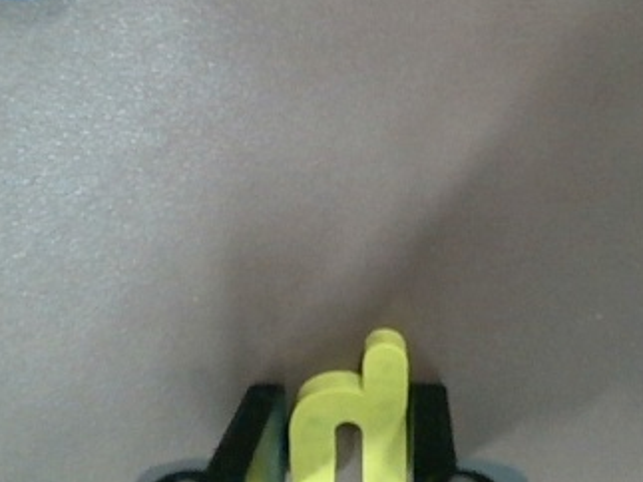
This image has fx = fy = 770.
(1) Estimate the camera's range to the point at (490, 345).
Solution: Relative to the camera, the point at (490, 345) sits at a depth of 15.4 cm.
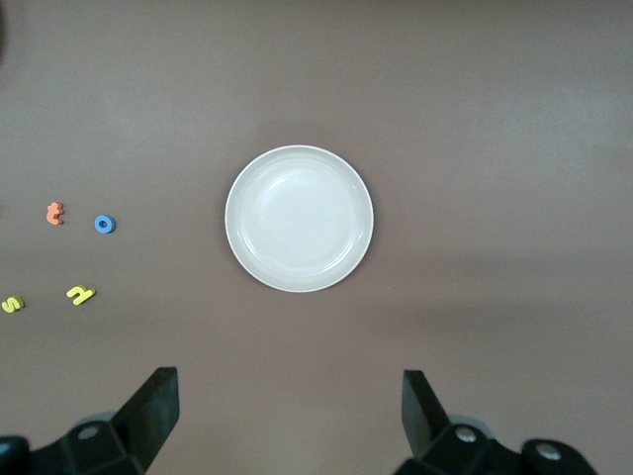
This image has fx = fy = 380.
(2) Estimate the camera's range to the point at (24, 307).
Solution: Relative to the camera, the point at (24, 307) sits at a depth of 56.0 cm.
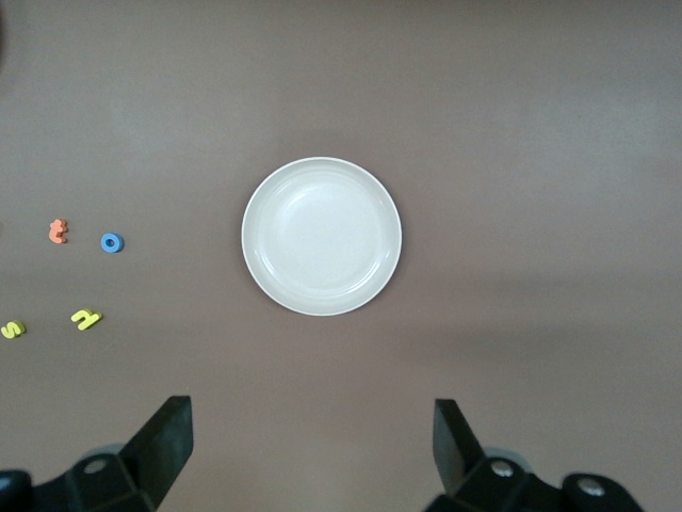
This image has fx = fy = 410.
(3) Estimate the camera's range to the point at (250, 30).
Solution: Relative to the camera, the point at (250, 30) sits at a depth of 49.6 cm.
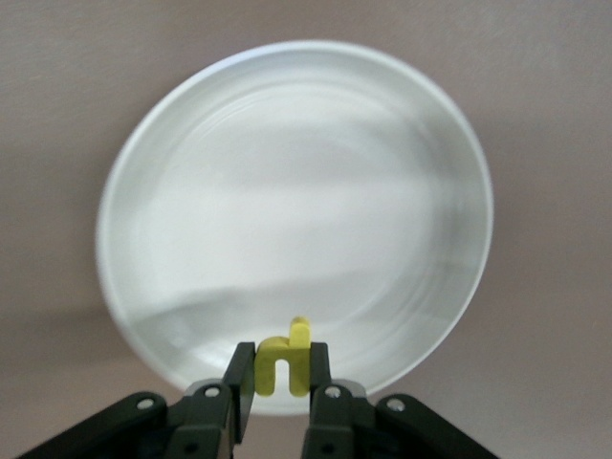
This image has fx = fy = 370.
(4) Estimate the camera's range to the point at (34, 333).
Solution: Relative to the camera, the point at (34, 333) sits at a depth of 19.9 cm.
